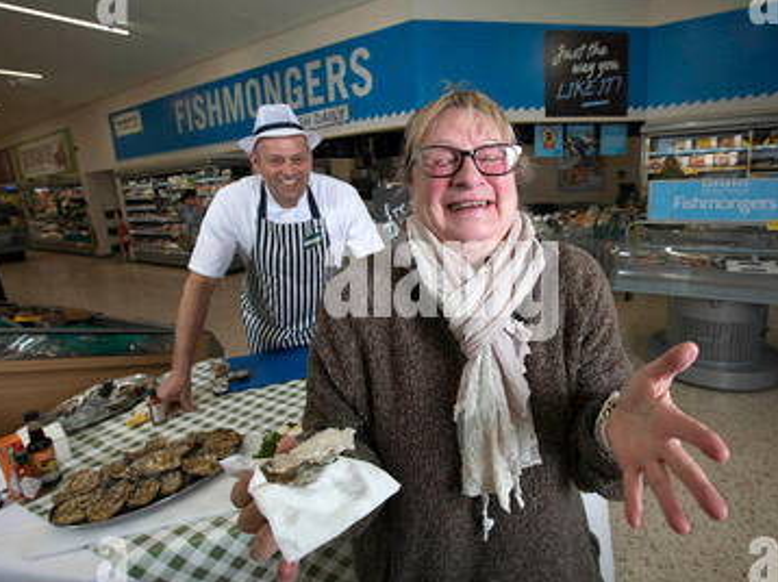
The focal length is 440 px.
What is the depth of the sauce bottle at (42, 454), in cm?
135.7
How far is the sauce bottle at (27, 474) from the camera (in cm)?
130.5
